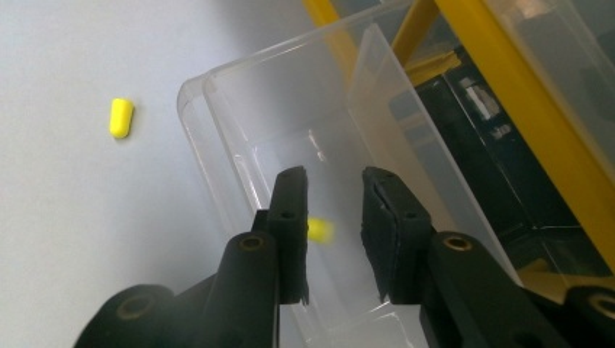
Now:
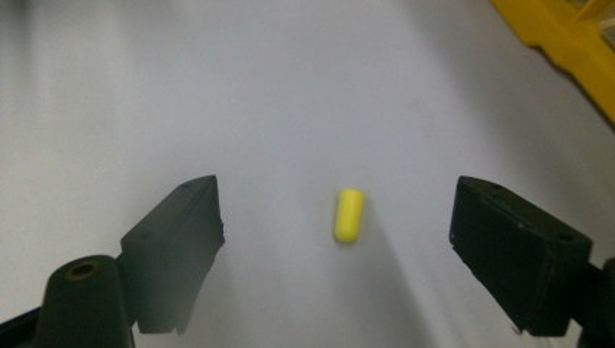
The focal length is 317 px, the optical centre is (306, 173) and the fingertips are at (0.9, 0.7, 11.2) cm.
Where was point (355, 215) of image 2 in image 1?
[125, 118]
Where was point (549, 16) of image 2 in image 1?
out of view
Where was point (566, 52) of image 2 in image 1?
out of view
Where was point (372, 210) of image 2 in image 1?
[142, 113]
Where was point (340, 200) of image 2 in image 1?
[112, 107]
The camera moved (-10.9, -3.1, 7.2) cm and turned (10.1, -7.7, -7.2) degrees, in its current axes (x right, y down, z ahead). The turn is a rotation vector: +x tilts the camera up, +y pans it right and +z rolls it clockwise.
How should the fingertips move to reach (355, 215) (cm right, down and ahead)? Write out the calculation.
Match in image 1: (125, 118)
Lens distortion: small
With the camera's turn undone = (125, 118) rotated by (-10.1, 7.7, 7.2) degrees = (185, 158)
Shift in x = 185 − 355 = -170 px
Pixels from centre = 185 − 306 = -121 px
Depth = (focal length × move right − pixels from centre × move ahead) ÷ shift = (317 × (-10.9) − (-121) × 7.2) ÷ (-170) = (-3455.3 − (-871.2)) ÷ (-170) = -2584.1 ÷ (-170) = 15.2 cm
Right of the camera = (x − centre x) × depth ÷ focal length = (355 − 306) × 15.2 ÷ 317 = 2.3 cm
Down from the camera = (y − centre y) × depth ÷ focal length = (215 − 173) × 15.2 ÷ 317 = 2.0 cm
Offset = (right, down, depth) − fingertips = (2.3, 2.0, 15.2) − (0.9, 0.7, 11.2) = (1.4, 1.3, 4.0) cm
Would the fingertips close on that exact spot? no
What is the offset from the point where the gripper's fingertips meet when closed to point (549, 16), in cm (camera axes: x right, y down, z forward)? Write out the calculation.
Match in image 1: out of view, so can't triangulate
Depth ≈ 17.6 cm
Right of the camera = (x − centre x) × depth ÷ focal length = (549 − 306) × 17.6 ÷ 317 = 13.5 cm
Down from the camera = (y − centre y) × depth ÷ focal length = (16 − 173) × 17.6 ÷ 317 = -8.7 cm
Offset = (right, down, depth) − fingertips = (13.5, -8.7, 17.6) − (0.9, 0.7, 11.2) = (12.6, -9.4, 6.4) cm
Would the fingertips close on that exact spot? no
